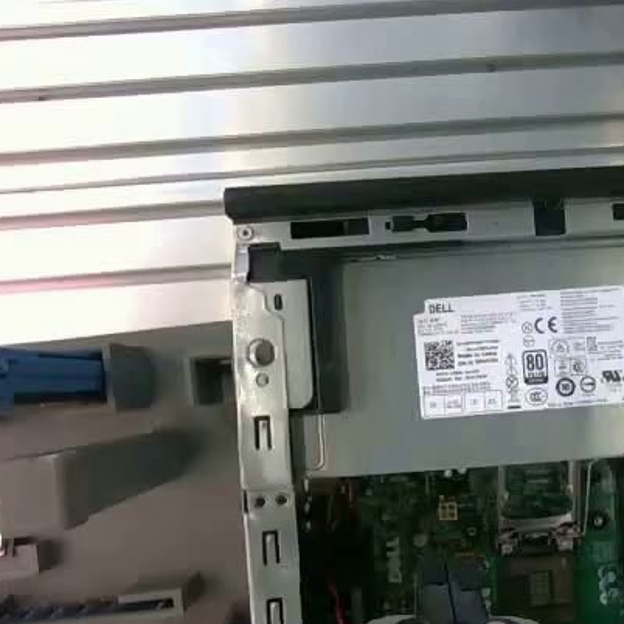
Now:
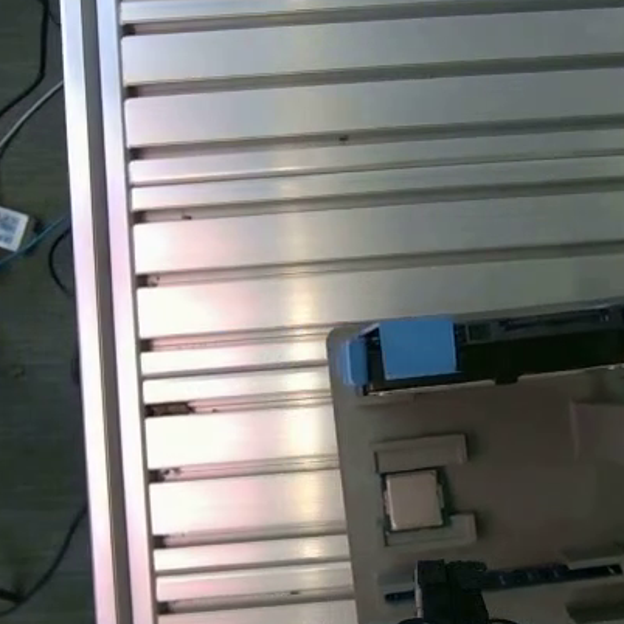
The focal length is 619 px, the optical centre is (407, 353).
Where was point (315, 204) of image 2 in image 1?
out of view
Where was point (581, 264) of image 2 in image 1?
[179, 293]
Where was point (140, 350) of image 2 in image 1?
out of view
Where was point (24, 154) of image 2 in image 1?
out of view
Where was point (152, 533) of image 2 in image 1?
out of view
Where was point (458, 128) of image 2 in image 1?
[67, 154]
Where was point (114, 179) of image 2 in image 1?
out of view
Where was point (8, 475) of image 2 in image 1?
out of view
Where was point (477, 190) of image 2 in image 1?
[82, 216]
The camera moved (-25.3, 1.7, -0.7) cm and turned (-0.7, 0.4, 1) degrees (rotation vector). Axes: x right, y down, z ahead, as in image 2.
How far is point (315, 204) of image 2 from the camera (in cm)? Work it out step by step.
Same point in image 1: out of view, so can't triangulate
Depth by eye ≈ 38.5 cm
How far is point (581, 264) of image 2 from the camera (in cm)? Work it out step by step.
Same point in image 1: (179, 293)
Lens distortion: small
With the camera's turn undone = (179, 293) rotated by (0.7, -0.4, -1) degrees = (173, 289)
Parallax in x = 173 - 581 = -408 px
Pixels from centre = 173 - 407 = -234 px
Depth = (focal length * move right - pixels from centre * move ahead) / parallax = (619 * (-25.3) - (-234) * (-0.7)) / (-408) = (-15660.7 - 163.8) / (-408) = -15824.5 / (-408) = 38.8 cm
